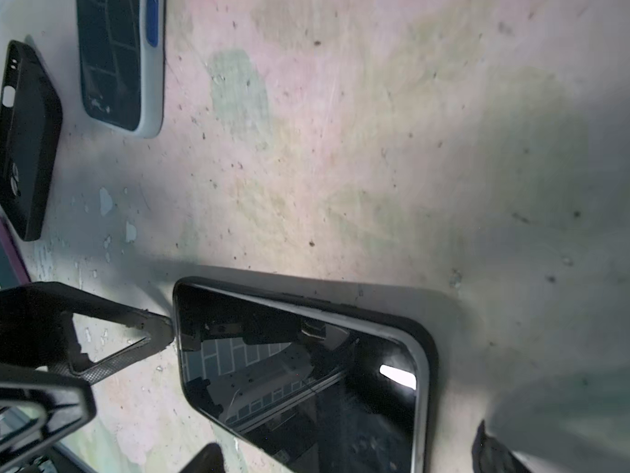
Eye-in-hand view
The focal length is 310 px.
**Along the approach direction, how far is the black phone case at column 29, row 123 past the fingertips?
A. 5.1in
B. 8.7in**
B. 8.7in

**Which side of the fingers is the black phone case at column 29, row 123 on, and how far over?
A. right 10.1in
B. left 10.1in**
B. left 10.1in

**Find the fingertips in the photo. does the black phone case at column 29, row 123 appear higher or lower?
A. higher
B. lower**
A. higher

